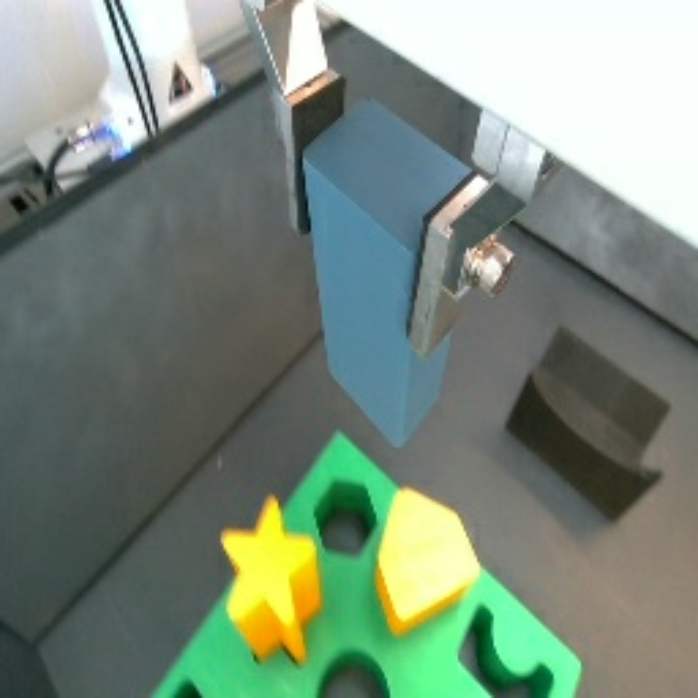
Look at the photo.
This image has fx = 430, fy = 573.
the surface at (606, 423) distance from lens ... 0.45 meters
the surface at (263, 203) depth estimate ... 0.46 meters
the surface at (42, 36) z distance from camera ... 0.67 meters
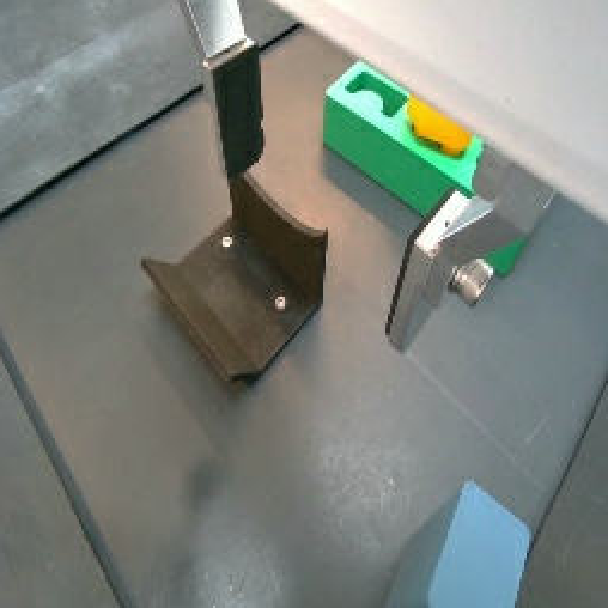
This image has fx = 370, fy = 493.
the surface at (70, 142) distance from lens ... 0.43 meters
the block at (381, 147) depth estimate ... 0.39 meters
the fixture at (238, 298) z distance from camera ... 0.34 meters
